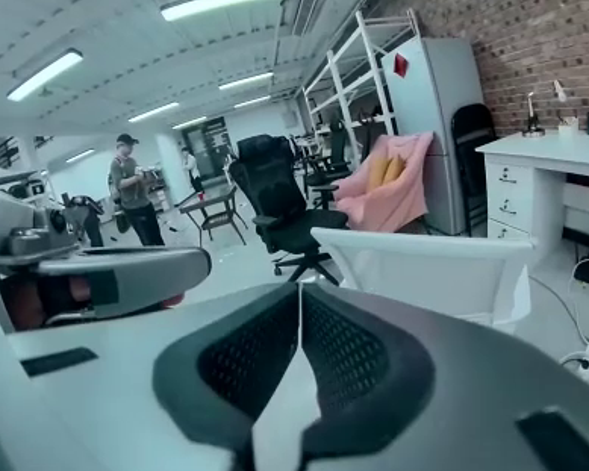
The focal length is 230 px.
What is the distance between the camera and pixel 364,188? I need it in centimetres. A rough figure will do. Approximately 182cm
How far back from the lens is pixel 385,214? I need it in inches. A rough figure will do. Approximately 58in
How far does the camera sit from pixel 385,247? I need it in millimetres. Approximately 431mm
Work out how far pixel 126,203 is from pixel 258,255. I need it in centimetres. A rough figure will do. Approximately 158cm
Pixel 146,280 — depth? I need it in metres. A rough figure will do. Approximately 0.12m
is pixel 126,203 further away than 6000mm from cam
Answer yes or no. No
